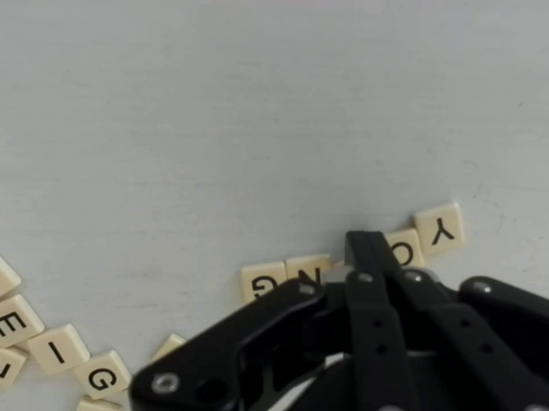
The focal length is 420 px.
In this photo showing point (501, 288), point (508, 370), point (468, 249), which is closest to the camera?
point (508, 370)

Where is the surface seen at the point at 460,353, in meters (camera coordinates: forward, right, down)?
(0.086, 0.039, 0.031)

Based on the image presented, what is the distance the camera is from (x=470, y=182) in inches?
6.58

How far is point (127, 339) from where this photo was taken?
0.183 meters

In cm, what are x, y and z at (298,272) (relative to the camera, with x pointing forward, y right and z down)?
(17.4, 1.0, 2.8)

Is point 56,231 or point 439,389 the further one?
point 56,231

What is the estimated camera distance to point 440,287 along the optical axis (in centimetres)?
12.2

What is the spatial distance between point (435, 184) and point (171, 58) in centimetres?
11.1

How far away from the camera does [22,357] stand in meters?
0.180

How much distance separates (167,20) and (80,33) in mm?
29

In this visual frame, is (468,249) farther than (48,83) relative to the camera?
Yes

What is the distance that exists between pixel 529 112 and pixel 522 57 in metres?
0.021

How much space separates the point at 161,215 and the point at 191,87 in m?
0.051

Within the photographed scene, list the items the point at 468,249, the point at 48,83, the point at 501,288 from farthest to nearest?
the point at 468,249, the point at 48,83, the point at 501,288

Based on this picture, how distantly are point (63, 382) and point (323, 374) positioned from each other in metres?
0.147

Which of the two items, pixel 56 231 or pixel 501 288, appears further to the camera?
pixel 56 231

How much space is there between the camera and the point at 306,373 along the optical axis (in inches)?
4.70

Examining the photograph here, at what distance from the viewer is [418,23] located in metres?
0.147

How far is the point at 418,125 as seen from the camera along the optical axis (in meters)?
0.159

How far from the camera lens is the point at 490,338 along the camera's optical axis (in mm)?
90

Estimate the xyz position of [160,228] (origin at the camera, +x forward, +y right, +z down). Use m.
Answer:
(0.168, -0.045, 0.009)

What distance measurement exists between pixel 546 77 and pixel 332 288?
115 mm

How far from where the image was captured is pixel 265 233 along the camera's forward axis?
0.170m
